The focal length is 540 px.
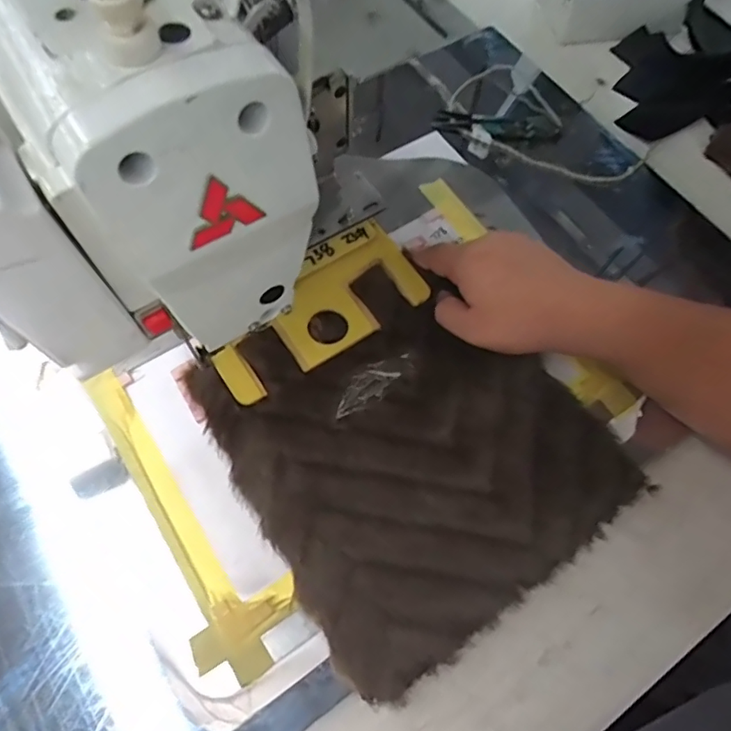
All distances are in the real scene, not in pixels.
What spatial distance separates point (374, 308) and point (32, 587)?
1.035 ft

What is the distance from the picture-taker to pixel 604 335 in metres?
0.381

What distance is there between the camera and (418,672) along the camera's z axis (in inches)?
13.51

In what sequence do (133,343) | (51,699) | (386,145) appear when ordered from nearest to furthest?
(133,343)
(51,699)
(386,145)

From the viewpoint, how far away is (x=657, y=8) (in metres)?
0.578

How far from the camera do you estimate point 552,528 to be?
1.225 feet

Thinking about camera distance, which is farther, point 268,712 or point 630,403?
point 630,403

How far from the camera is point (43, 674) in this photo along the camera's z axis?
0.345 metres

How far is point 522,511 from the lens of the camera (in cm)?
37.4

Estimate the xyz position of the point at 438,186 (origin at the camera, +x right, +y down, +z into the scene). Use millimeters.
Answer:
(69, -169, 511)

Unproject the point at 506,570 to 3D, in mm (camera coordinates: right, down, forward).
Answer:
(95, 138, 364)

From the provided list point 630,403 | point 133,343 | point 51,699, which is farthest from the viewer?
point 630,403

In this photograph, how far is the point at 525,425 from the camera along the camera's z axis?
40.6cm

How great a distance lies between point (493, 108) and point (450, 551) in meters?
0.495

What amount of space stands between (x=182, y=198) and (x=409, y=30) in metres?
0.541

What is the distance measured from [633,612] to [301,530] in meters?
0.244

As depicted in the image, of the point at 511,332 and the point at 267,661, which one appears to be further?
the point at 511,332

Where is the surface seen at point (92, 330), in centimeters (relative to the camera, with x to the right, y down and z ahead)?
(-13.4, -1.7, 26.5)

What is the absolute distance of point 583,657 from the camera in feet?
1.220

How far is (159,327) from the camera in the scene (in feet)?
0.973

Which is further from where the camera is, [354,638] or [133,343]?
[354,638]

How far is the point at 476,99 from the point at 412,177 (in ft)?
0.609

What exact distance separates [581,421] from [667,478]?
0.255 ft
